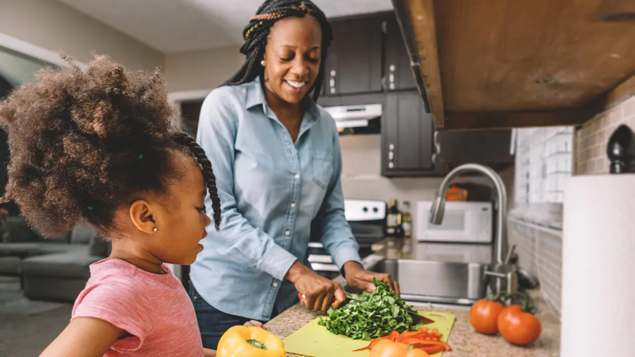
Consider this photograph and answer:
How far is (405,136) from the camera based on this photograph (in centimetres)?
339

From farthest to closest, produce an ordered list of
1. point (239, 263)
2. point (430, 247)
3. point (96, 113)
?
point (430, 247)
point (239, 263)
point (96, 113)

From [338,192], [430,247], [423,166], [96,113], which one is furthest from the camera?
[423,166]

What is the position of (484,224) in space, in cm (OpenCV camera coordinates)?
(118, 32, 308)

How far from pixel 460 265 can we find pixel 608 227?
1.61 m

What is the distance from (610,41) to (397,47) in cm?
286

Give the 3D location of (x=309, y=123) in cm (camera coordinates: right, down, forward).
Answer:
(-2, -16, 127)

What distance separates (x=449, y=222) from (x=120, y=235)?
9.18 feet

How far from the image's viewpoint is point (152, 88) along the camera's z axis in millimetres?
655

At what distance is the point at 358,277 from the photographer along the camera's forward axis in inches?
43.1

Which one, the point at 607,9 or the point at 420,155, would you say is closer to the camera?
the point at 607,9

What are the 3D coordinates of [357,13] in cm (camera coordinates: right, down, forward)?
(32, -133, 353)

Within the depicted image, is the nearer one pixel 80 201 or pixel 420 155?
pixel 80 201

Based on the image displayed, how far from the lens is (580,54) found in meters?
0.77

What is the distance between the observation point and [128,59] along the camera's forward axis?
412 cm

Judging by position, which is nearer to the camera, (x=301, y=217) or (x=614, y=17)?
(x=614, y=17)

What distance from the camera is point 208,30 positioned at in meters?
3.90

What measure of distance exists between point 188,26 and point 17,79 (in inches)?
54.4

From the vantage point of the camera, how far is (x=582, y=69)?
883 mm

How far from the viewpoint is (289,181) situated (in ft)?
3.85

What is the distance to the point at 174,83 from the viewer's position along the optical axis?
4590mm

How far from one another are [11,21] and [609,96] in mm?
3562

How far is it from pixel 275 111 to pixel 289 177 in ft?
0.70
